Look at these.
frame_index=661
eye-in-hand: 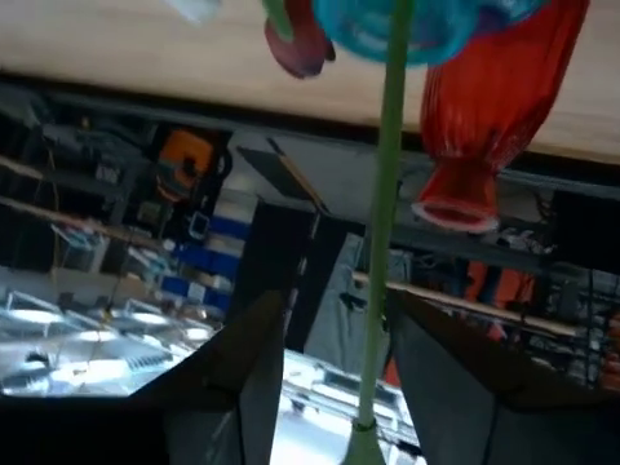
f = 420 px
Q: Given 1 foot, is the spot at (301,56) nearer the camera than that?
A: Yep.
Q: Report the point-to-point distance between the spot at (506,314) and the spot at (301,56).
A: 8.3 feet.
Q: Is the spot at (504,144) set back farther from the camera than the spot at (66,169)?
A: Nope.
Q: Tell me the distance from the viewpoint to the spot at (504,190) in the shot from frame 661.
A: 8.2 feet.
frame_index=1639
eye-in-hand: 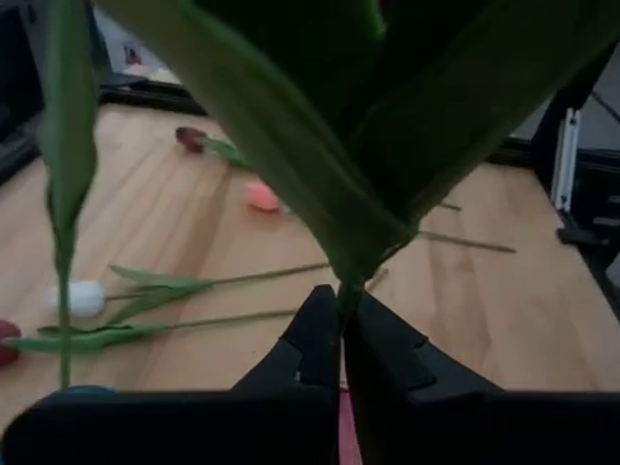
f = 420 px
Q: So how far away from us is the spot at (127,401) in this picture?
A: 0.1 feet.
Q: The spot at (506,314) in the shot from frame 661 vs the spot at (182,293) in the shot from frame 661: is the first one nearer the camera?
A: Yep.
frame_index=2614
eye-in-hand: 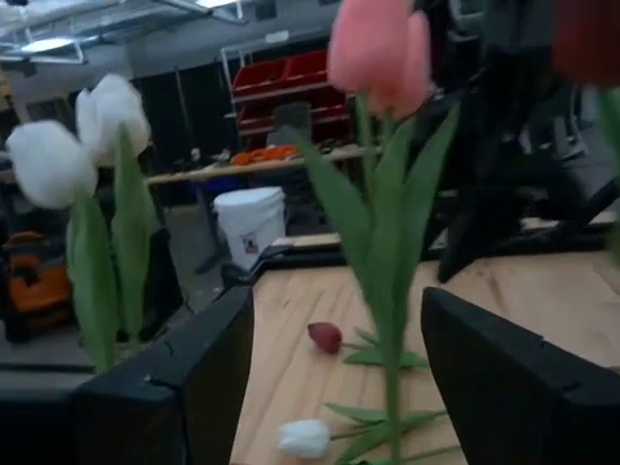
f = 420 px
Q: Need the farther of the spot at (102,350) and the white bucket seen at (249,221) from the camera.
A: The white bucket seen at (249,221).
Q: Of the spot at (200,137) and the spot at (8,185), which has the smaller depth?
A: The spot at (8,185).
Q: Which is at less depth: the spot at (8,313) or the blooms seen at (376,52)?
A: The blooms seen at (376,52).
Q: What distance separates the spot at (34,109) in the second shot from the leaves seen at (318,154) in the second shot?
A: 9.0 feet.
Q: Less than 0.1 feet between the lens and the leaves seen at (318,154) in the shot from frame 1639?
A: Nope.
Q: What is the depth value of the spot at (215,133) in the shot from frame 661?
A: 9.5 feet.
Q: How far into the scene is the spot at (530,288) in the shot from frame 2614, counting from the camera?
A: 1.9 feet.
